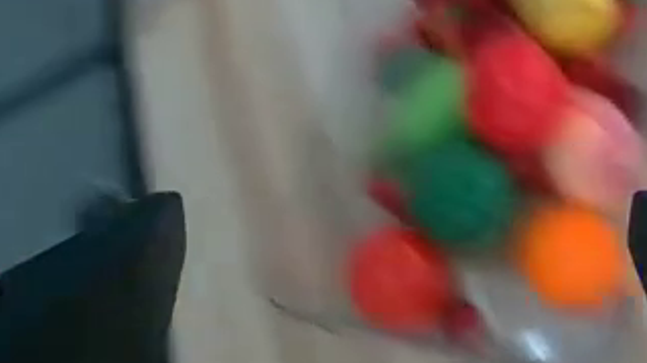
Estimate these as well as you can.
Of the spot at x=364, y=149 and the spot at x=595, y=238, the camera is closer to the spot at x=595, y=238.
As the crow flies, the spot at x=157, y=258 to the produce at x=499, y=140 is 26.9 centimetres.
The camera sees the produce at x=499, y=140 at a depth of 33.7 centimetres.
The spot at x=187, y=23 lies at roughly 54.7 centimetres from the camera.
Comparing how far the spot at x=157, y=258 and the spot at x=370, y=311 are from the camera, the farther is the spot at x=370, y=311.
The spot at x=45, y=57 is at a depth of 61.7 centimetres.
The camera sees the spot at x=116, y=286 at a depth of 8.4 centimetres.
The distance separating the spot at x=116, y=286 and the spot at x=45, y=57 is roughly 59.4 centimetres.
